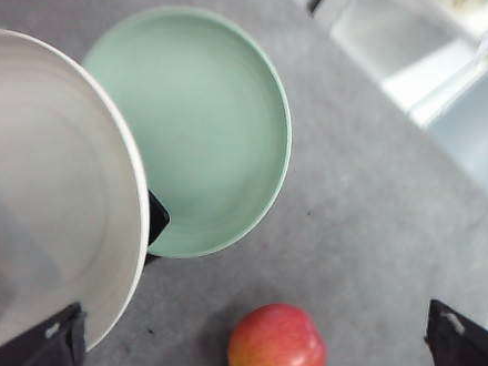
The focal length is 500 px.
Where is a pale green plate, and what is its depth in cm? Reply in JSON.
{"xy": [196, 92], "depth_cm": 43.2}
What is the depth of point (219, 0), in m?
0.781
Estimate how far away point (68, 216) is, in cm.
32.5
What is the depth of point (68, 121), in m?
0.312
